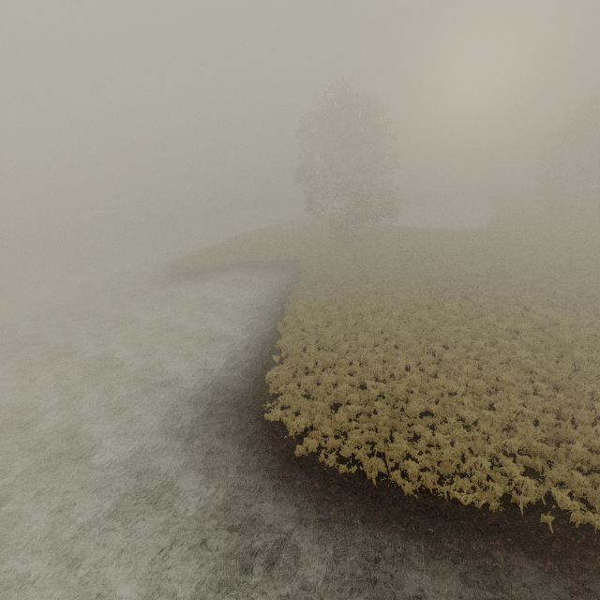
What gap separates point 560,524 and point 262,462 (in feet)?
32.0

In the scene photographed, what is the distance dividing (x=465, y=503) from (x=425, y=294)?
1544 centimetres

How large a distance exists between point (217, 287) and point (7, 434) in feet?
62.6

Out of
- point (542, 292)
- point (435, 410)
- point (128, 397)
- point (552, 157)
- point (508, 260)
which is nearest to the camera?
point (435, 410)

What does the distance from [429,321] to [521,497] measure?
1135 centimetres

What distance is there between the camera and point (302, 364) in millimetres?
16688

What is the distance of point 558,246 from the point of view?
98.0 ft

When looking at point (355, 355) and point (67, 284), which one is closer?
point (355, 355)

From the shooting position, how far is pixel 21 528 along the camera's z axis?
10953mm

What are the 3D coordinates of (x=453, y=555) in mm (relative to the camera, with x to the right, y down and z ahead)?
(4411, 7351, 8633)

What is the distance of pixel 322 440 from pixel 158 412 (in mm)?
8645

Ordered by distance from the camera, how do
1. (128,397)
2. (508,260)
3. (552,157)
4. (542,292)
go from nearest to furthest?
1. (128,397)
2. (542,292)
3. (508,260)
4. (552,157)

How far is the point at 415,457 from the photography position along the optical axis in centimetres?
1121

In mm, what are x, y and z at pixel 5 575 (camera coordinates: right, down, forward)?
(-9483, 8849, 9648)

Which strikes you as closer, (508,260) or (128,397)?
(128,397)

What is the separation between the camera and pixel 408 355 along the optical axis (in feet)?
54.6

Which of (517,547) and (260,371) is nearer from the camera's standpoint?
(517,547)

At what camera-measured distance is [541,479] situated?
33.2 ft

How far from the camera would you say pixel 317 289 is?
2692cm

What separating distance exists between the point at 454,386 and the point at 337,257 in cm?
2295

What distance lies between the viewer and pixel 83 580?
9.24m

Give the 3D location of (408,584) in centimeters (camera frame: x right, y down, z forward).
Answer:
(296, 778, 820)
